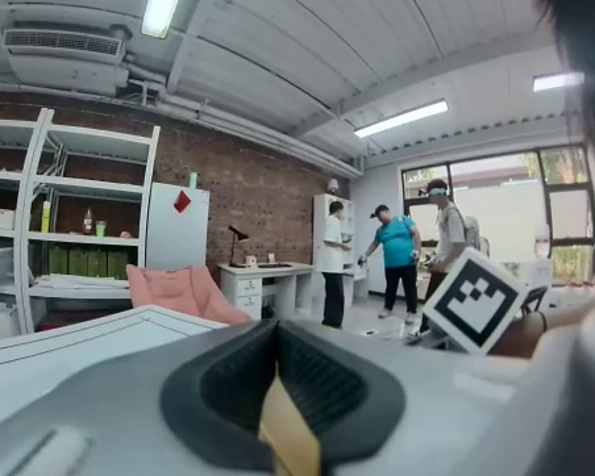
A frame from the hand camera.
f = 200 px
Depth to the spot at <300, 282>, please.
Approximately 291 centimetres.
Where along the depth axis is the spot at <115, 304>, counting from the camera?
Approximately 151 centimetres.
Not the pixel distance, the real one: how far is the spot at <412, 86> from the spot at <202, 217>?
Approximately 263 centimetres.
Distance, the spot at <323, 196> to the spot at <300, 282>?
Approximately 158 centimetres.
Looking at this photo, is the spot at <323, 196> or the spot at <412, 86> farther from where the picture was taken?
The spot at <323, 196>.
